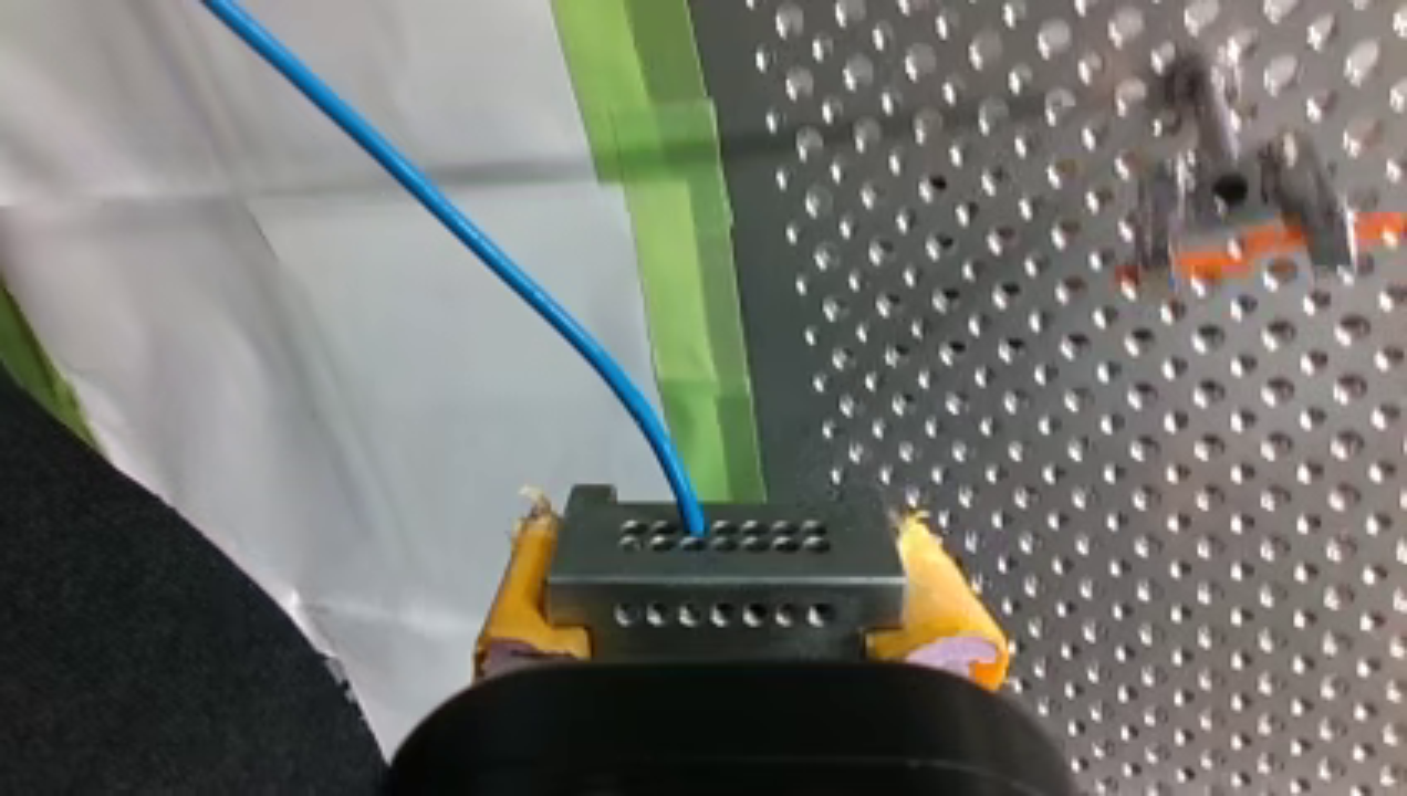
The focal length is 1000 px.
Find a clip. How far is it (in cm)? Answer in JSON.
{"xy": [1312, 203], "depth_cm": 15.9}
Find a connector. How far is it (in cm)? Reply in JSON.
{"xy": [725, 582], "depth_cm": 11.1}
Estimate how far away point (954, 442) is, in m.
0.372
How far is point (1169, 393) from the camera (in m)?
0.335
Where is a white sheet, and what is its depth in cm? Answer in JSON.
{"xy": [303, 379], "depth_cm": 50.4}
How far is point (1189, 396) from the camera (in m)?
0.333
